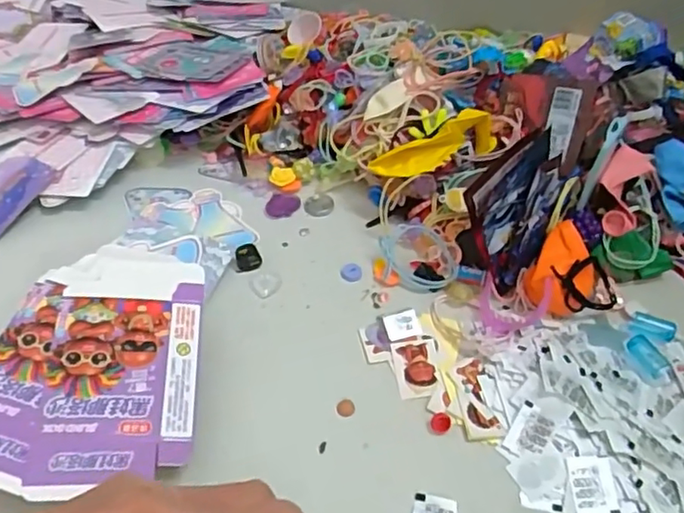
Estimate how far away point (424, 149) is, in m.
0.445
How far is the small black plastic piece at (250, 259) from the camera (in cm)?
45.8
